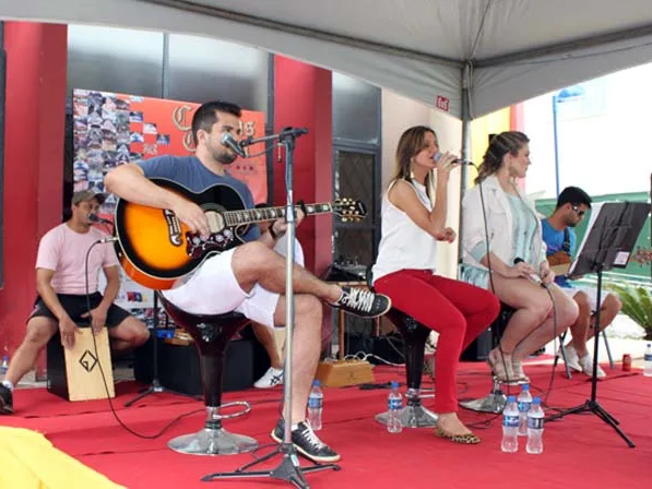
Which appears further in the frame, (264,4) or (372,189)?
(372,189)

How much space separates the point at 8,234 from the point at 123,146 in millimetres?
1142

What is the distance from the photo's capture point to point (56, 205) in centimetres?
549

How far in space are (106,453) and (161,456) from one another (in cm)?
23

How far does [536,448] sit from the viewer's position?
3.12 m

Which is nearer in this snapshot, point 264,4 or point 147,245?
point 147,245

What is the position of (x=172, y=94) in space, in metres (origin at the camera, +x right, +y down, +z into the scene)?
(-1.39, -1.35, 6.70)

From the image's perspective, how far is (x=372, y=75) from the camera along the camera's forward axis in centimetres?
501

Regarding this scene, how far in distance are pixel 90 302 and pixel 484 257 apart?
254 centimetres

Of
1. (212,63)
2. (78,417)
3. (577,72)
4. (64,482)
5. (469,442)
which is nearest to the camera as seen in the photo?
(64,482)

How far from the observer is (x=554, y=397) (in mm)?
4479

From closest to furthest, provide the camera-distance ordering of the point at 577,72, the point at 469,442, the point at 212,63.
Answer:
1. the point at 469,442
2. the point at 577,72
3. the point at 212,63

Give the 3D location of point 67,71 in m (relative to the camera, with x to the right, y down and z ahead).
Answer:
(-2.07, -1.38, 5.95)

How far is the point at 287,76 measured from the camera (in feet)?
23.2

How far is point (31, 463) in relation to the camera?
8.93ft

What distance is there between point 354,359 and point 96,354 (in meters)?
1.85

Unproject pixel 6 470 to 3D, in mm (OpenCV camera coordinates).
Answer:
(-1242, 880, 2891)

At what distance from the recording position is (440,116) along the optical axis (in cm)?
836

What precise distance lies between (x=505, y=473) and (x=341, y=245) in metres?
5.07

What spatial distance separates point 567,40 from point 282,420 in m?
3.66

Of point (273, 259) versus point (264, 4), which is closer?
point (273, 259)

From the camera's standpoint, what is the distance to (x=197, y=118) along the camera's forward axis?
3185mm

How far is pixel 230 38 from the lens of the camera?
13.6ft
